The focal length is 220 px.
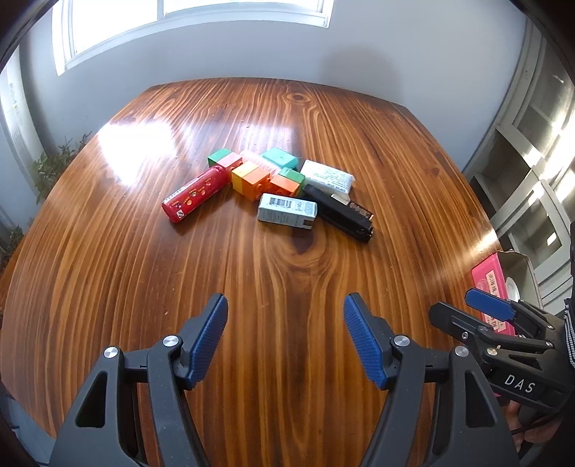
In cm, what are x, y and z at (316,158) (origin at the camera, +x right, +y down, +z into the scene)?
(5.3, -13.5, 34.5)

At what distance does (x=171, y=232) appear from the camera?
0.782 ft

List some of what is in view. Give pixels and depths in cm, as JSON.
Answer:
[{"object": "pale blue carton", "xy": [287, 211], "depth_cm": 24.4}, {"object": "wooden table", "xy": [143, 251], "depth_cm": 22.1}, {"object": "red tube", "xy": [196, 194], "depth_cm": 24.5}, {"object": "white packet", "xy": [327, 176], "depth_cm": 29.1}, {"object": "black case", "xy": [340, 213], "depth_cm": 25.1}]

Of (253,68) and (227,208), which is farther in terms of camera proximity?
(253,68)

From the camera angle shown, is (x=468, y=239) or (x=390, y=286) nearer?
(x=390, y=286)

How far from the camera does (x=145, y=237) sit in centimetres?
23.0

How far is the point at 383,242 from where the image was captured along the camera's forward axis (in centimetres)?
26.8

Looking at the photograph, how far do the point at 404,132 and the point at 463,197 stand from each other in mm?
239

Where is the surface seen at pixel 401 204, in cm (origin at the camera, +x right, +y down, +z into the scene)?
(18.7, -5.8, 31.4)

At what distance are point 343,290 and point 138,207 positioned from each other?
28.1 centimetres

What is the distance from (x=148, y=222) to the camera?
24.3 cm

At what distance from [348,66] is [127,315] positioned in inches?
34.27

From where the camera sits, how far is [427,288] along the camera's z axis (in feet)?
0.782

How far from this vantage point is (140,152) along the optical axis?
0.318m

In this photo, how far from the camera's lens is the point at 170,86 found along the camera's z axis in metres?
0.528

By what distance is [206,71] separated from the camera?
0.559 metres

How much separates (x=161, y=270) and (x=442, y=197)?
1.566 feet

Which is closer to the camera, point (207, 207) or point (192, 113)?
point (207, 207)
